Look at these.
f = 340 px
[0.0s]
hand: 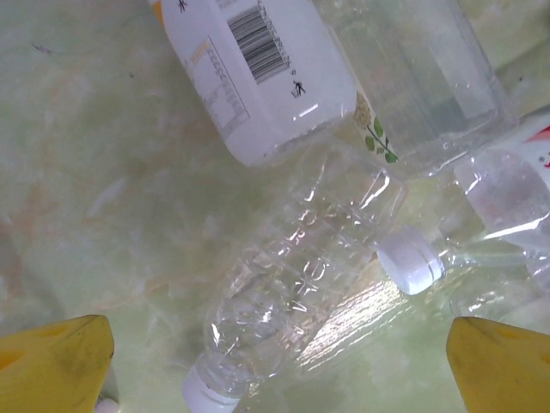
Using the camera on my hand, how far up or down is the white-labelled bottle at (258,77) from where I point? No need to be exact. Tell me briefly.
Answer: Should be 0.05 m up.
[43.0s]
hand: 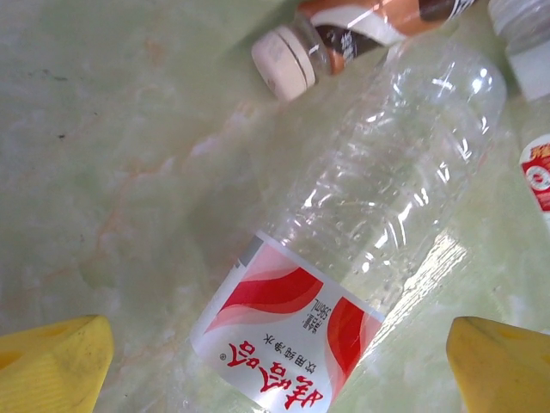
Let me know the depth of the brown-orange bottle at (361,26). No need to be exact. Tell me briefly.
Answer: The depth is 0.15 m.
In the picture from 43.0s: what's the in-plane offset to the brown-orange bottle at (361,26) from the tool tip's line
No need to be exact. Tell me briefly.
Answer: You'd go 0.04 m right and 0.07 m up.
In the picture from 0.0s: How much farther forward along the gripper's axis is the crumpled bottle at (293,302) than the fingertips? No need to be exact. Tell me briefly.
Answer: About 0.08 m along the axis.
